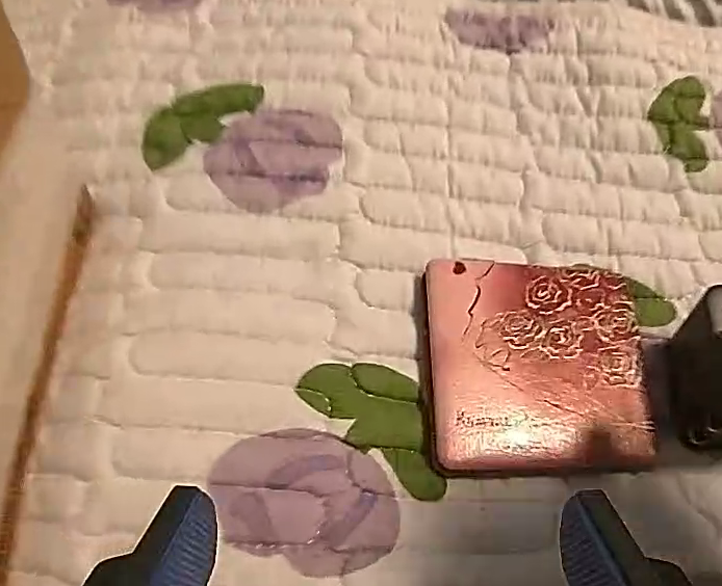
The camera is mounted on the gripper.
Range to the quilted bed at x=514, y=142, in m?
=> 0.221 metres
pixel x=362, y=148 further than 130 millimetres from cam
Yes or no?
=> yes
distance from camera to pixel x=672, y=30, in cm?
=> 24.3 centimetres
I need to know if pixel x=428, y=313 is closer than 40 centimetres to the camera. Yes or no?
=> yes
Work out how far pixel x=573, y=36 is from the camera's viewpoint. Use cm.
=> 23.9 centimetres
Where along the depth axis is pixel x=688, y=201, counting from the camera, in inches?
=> 8.4 inches
